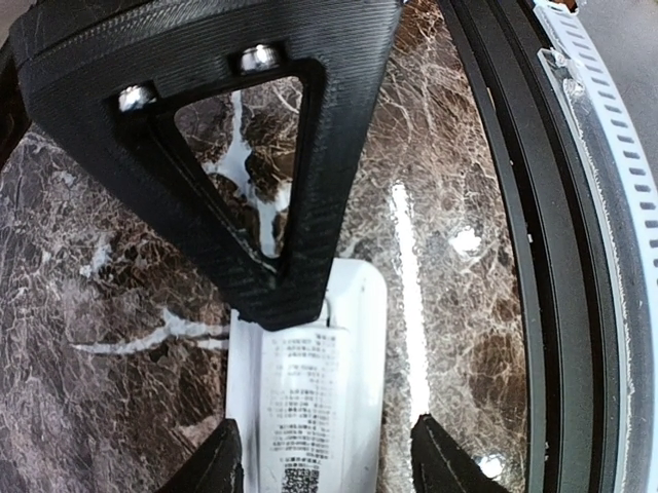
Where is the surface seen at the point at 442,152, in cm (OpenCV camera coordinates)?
(5.2, -4.1, 14.1)

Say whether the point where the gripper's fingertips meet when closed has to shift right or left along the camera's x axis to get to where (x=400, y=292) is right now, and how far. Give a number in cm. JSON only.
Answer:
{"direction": "right", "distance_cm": 2.7}

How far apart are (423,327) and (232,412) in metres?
0.072

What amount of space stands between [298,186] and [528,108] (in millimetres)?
153

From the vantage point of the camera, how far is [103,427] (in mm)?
106

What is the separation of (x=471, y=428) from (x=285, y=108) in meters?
0.150

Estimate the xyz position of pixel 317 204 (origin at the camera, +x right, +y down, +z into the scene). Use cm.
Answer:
(-0.1, -0.9, 7.0)

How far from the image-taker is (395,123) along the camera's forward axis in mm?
143

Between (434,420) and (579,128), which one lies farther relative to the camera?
(579,128)

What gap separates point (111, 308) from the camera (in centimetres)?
11.8

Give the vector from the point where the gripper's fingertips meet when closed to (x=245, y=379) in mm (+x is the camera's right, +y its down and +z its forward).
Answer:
(-25, -15, 7)

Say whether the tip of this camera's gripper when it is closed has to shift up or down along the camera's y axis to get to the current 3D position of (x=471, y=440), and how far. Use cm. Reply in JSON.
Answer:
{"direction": "down", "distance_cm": 1.9}

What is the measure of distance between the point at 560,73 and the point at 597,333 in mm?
145

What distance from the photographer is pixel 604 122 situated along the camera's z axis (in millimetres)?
151

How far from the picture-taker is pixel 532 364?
0.120m

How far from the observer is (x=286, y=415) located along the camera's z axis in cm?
8.7

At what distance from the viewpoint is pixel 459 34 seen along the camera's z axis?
162 millimetres

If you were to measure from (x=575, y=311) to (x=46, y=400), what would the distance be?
229 millimetres

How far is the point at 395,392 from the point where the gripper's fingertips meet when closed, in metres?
0.034

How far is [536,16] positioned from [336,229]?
0.235 meters

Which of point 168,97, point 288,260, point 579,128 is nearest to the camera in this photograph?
point 168,97

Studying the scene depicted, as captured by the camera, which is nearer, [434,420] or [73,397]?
[434,420]

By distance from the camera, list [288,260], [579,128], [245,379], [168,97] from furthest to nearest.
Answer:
[579,128] → [245,379] → [288,260] → [168,97]

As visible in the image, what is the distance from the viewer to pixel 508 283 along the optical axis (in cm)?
12.8

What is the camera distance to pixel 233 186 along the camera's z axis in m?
0.133

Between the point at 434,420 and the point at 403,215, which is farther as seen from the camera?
the point at 403,215

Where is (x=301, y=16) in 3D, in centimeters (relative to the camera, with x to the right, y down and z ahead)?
(-0.3, -3.4, 4.5)
